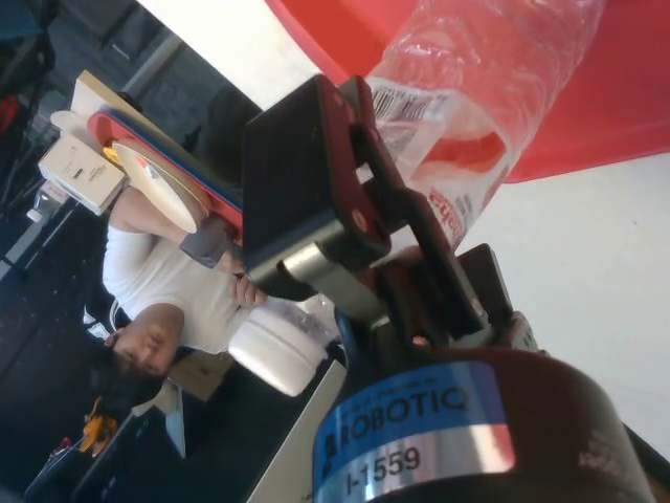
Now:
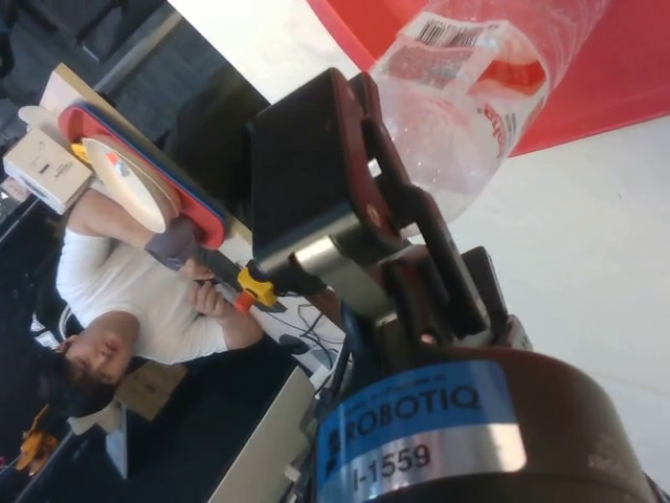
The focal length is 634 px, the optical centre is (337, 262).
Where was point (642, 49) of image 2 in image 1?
[641, 81]
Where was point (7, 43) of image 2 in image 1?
[47, 40]
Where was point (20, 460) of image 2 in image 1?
[83, 442]
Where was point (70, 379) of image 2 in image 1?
[119, 372]
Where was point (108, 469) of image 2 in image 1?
[168, 449]
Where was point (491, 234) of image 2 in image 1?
[506, 251]
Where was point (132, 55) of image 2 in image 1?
[158, 53]
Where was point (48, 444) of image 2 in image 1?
[109, 427]
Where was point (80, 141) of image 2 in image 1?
[110, 145]
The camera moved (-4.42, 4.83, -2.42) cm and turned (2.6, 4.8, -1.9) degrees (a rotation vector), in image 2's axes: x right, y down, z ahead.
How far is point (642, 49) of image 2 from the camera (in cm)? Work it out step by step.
In image 1: (641, 81)
Lens distortion: small
Without the rotation = (641, 81) rotated by (-2.6, -4.8, 1.9) degrees = (580, 126)
Shift in y = 126 - 49 = 77 px
Pixels from centre = 126 - 262 = -136 px
Depth = (focal length * move down - pixels from centre * move ahead) / shift = (634 * 4.83 - (-136) * (-2.42)) / 77 = (3062.22 - 329.12) / 77 = 2733.1 / 77 = 35.5 cm
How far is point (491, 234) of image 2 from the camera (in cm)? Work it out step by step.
In image 1: (506, 251)
Lens distortion: small
Without the rotation = (506, 251) rotated by (-2.6, -4.8, 1.9) degrees = (450, 284)
Shift in y = 284 - 234 = 50 px
Pixels from centre = 284 - 262 = 22 px
Depth = (focal length * move down - pixels from centre * move ahead) / shift = (634 * 4.83 - 22 * (-2.42)) / 50 = (3062.22 - (-53.24)) / 50 = 3115.46 / 50 = 62.3 cm
